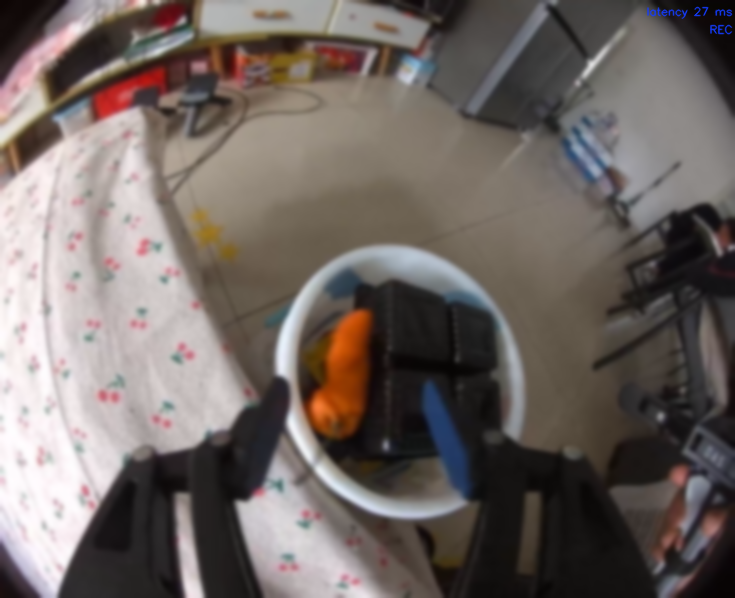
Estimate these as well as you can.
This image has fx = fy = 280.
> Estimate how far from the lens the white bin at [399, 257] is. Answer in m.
about 0.208 metres
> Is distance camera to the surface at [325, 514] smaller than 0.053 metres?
no
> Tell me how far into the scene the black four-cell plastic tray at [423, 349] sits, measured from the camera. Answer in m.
about 0.163 metres
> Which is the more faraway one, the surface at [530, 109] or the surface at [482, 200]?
the surface at [530, 109]
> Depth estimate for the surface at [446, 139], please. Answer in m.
about 0.942 metres
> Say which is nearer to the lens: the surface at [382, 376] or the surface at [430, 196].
the surface at [382, 376]
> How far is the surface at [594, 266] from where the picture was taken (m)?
about 1.058 metres
